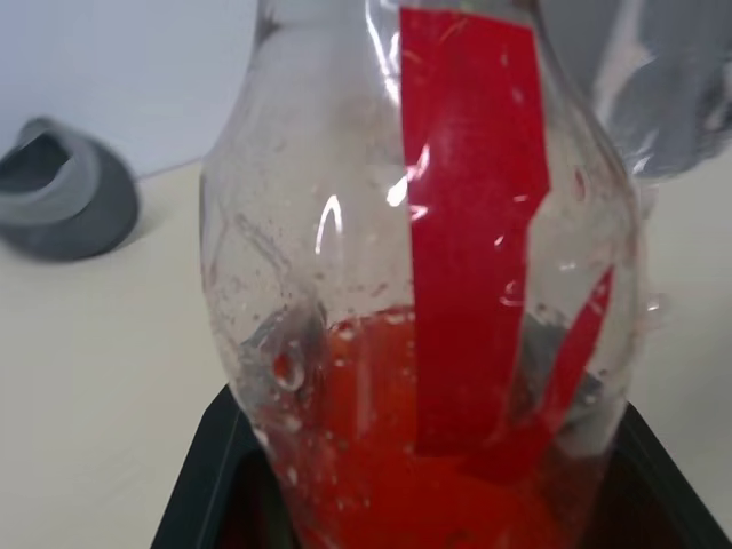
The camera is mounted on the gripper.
In camera coordinates, the surface at column 658, row 461 has a depth of 65 mm.
The distance between the lens and the surface at column 683, row 501 is 62 mm.
The distance from the camera to the surface at column 638, row 442 comes out to 68 mm.
A straight line from the surface at column 683, row 501 to the surface at column 658, row 461 would be 6 mm long.
